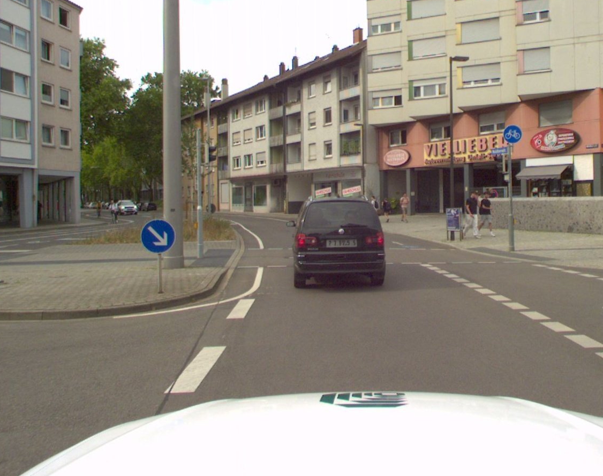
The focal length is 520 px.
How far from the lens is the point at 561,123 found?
26996 millimetres

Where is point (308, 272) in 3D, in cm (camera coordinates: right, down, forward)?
(17, 58, 912)

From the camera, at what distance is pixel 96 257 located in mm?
17112

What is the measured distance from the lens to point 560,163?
2744 cm

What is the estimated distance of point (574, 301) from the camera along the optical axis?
7.85 m

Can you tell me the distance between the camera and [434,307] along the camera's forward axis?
25.8ft

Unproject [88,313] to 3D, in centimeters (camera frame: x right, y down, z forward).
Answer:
(-314, 109, 836)

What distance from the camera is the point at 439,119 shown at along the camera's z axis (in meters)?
34.9

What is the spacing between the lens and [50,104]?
3651 cm

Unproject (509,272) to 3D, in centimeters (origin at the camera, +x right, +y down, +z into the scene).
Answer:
(475, 76, 1143)

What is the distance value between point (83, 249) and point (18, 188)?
18354 millimetres

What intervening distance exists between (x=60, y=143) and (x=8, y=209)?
6965 millimetres

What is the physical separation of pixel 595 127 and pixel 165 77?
2265 cm

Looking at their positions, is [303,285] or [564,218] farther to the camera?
[564,218]

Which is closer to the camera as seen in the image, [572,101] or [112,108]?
[572,101]

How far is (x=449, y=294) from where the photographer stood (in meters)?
8.82

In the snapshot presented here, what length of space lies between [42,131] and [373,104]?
22931mm

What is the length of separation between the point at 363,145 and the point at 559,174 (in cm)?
1695

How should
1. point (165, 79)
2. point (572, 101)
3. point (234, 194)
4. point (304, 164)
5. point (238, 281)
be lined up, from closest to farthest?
point (238, 281)
point (165, 79)
point (572, 101)
point (304, 164)
point (234, 194)

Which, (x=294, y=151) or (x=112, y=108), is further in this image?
(x=112, y=108)

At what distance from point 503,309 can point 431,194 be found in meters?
35.1

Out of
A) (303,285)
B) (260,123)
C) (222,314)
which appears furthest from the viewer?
(260,123)

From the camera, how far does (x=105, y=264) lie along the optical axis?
599 inches
